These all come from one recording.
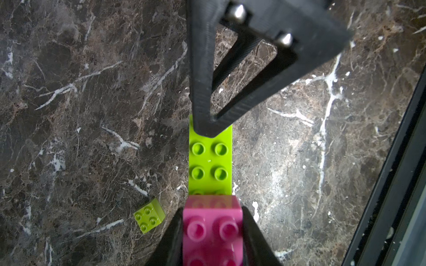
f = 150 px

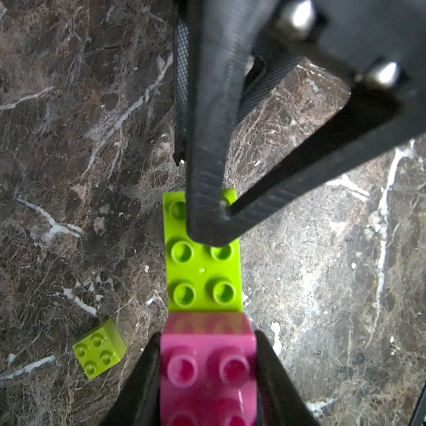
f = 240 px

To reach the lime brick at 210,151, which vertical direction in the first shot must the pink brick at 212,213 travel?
up
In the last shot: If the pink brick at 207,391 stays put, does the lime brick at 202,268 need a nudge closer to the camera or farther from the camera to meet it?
closer
